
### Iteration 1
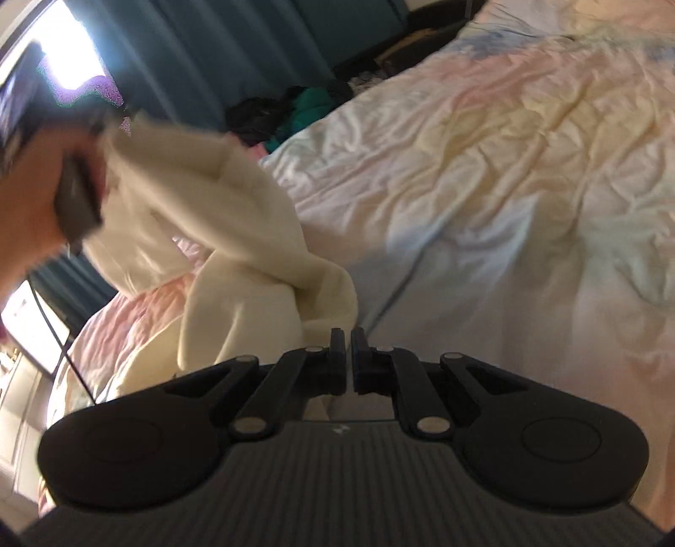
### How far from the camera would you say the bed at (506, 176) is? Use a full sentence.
Measured from the camera, the bed at (506, 176) is 27.0 centimetres away.


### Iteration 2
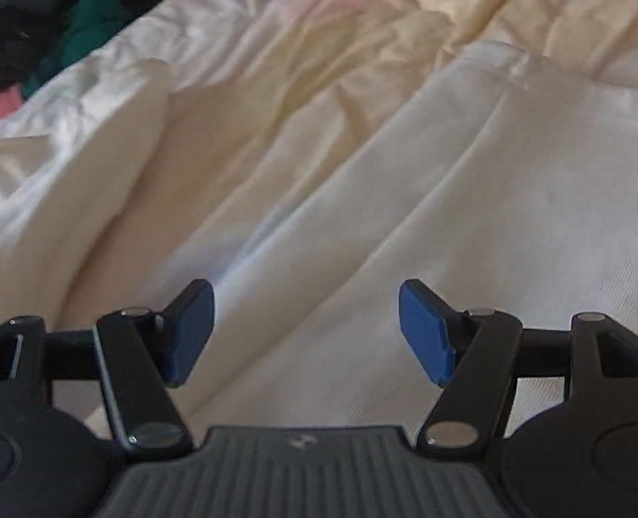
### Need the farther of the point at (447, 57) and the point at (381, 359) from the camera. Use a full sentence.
Of the point at (447, 57) and the point at (381, 359), the more remote from the camera is the point at (447, 57).

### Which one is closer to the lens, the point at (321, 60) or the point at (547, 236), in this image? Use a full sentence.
Looking at the point at (321, 60) and the point at (547, 236), what sits nearer the lens is the point at (547, 236).

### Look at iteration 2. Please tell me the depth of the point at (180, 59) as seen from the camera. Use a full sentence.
The range from the camera to the point at (180, 59) is 48.5 centimetres.

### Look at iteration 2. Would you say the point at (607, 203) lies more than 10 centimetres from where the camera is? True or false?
true

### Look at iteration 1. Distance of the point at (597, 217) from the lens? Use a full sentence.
The distance from the camera to the point at (597, 217) is 18.8 centimetres.

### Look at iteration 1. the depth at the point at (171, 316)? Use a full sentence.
Along the camera's viewing axis, the point at (171, 316) is 42.6 centimetres out.

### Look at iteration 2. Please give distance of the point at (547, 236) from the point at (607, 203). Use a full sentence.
The actual distance between the point at (547, 236) and the point at (607, 203) is close to 3.3 centimetres.

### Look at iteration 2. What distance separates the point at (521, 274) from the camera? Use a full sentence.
The point at (521, 274) appears at a camera distance of 19.0 centimetres.

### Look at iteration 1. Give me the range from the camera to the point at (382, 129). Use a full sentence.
The estimated depth of the point at (382, 129) from the camera is 49.9 centimetres.

